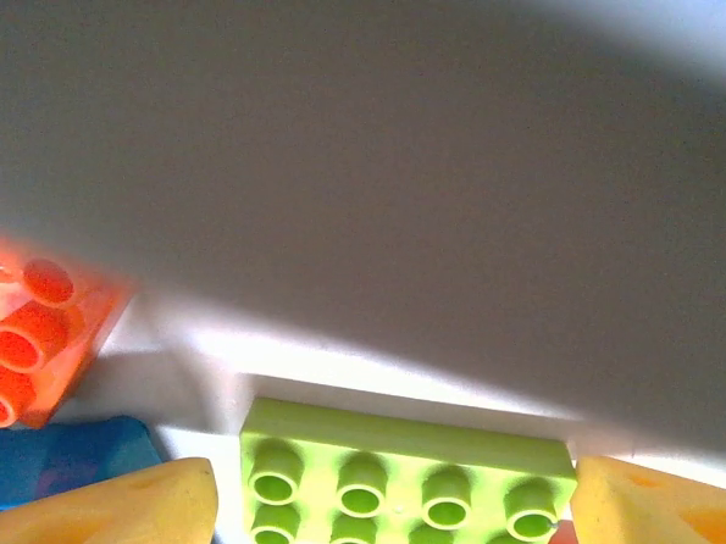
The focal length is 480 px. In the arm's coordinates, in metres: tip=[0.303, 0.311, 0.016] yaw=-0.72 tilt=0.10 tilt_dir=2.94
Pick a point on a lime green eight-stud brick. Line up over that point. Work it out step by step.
Lime green eight-stud brick: at (403, 483)
Spot straight below the gripper: (393, 479)
Error right in the picture ≈ 0.001 m
Error up in the picture ≈ -0.002 m
Picture right, in the arm's axes = (cos(yaw), sin(yaw)) = (cos(-0.72), sin(-0.72)) = (0.752, -0.659)
Picture up, in the arm's axes = (-sin(yaw), cos(yaw)) = (0.659, 0.752)
Move = error right × picture right + error up × picture up = 0.001 × (0.752, -0.659) + (-0.002) × (0.659, 0.752) = (-0.001, -0.002) m
New position = tip + move = (0.303, 0.311) + (-0.001, -0.002) = (0.302, 0.309) m
Length of the move = √((-0.001)² + (-0.002)²) = 0.002 m
Already lined up (within 0.02 m)? 0.002 < 0.02, so yes
